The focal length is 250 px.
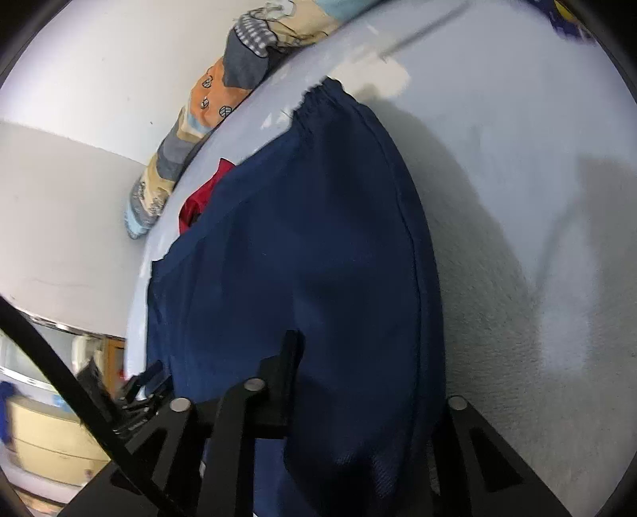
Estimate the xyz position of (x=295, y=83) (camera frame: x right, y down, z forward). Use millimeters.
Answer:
(-28, -280, 285)

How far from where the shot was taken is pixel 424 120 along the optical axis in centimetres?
11.7

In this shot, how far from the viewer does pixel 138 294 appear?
33.44 inches

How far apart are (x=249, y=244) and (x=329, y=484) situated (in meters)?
0.164

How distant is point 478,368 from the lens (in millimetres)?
73

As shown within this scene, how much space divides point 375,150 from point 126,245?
1.445 m

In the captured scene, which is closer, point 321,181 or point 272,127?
point 321,181

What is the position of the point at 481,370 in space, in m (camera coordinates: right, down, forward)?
(0.063, 0.037, 0.072)

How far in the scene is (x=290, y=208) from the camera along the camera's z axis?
0.157 m

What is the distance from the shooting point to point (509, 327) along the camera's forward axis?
0.069m

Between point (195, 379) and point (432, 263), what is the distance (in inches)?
8.75

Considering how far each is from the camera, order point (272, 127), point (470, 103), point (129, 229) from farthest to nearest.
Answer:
point (129, 229) > point (272, 127) > point (470, 103)

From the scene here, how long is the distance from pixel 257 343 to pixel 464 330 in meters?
0.120

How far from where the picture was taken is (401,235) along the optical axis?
0.095 metres

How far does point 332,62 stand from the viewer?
22.4 centimetres

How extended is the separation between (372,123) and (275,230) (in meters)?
0.093

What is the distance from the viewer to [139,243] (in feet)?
3.736

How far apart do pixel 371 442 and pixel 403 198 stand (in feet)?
0.321

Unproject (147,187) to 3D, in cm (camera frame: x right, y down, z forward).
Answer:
(-67.7, -34.7, 78.7)

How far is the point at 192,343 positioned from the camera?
213 mm

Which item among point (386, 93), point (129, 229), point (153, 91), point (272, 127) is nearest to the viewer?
point (386, 93)

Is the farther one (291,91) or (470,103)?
(291,91)

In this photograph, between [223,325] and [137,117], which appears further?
[137,117]
